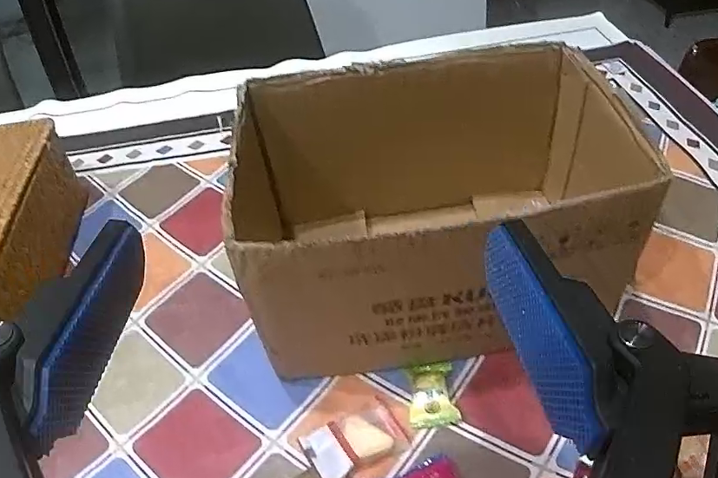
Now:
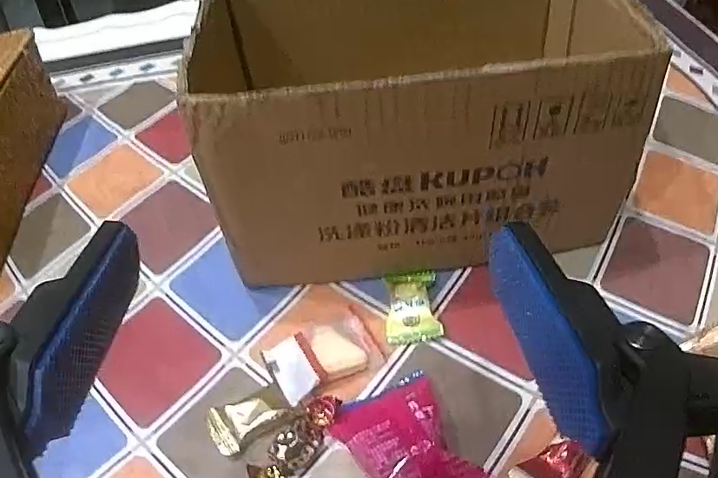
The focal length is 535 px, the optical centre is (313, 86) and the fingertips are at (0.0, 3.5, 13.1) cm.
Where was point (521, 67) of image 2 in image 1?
[533, 210]
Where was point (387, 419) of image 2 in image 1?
out of view
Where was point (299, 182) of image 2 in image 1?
[334, 305]
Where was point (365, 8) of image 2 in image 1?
[384, 119]
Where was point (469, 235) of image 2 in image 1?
[483, 334]
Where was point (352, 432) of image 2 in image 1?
out of view
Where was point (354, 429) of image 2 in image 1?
out of view
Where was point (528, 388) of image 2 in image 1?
[535, 462]
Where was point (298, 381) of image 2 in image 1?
[333, 465]
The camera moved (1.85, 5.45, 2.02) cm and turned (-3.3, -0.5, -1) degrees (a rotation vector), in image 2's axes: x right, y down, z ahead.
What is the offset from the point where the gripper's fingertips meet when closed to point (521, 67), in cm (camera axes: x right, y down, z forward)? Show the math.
In image 1: (533, 210)
Lens distortion: too large to triangulate
Depth by eye ≈ 21.0 cm
Right of the camera ≈ 8.6 cm
Down from the camera ≈ -0.8 cm
Offset = (right, down, depth) − fingertips = (8.6, -0.8, 21.0) − (0.0, 3.5, 13.1) = (8.6, -4.3, 7.9) cm
If I closed now, would that point be between the fingertips? no
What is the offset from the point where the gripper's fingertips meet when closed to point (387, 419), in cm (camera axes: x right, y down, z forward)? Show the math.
In image 1: out of view, so can't triangulate
Depth by eye ≈ 21.5 cm
Right of the camera ≈ 3.5 cm
Down from the camera ≈ 15.7 cm
Offset = (right, down, depth) − fingertips = (3.5, 15.7, 21.5) − (0.0, 3.5, 13.1) = (3.5, 12.2, 8.4) cm
If I closed now, would that point be between the fingertips? no
